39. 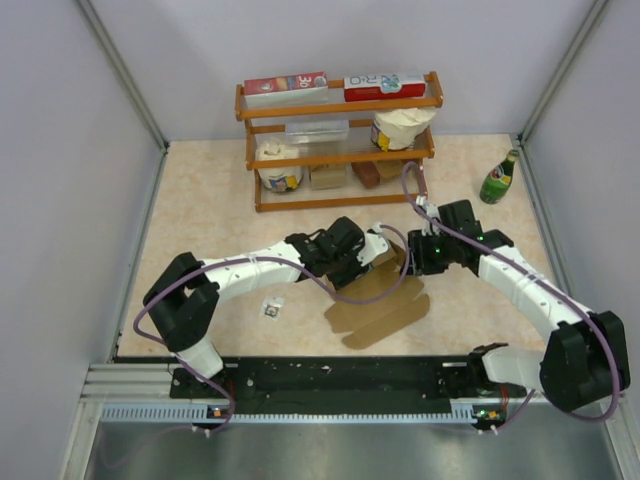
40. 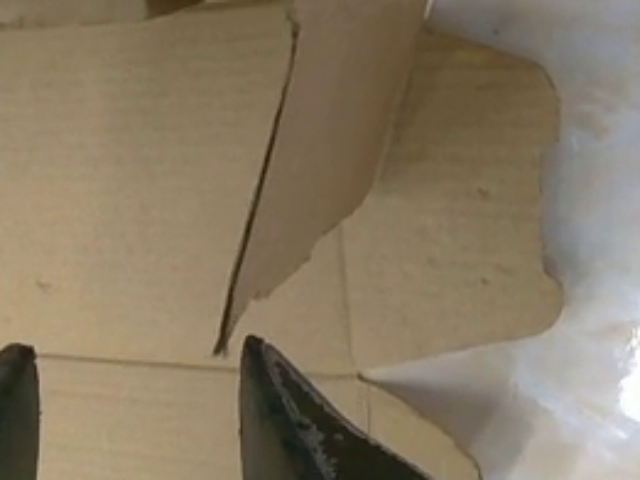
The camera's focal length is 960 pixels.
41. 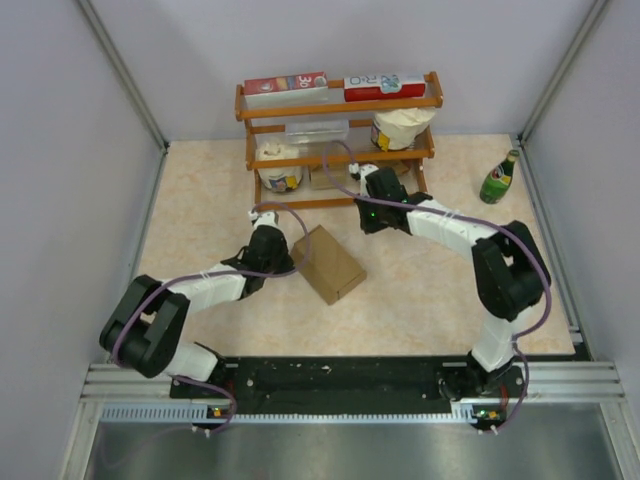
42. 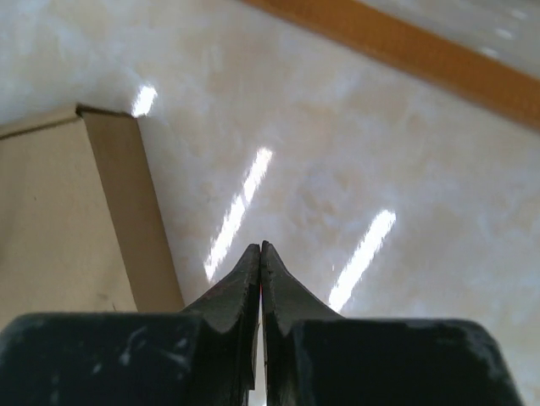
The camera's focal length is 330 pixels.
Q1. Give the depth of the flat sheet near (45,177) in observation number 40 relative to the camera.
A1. 9.5 inches

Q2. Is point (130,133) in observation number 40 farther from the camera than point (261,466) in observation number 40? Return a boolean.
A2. true

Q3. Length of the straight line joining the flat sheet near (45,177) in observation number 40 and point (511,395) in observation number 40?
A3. 4.9 inches

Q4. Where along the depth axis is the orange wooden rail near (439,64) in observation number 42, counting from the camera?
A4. 6.4 inches

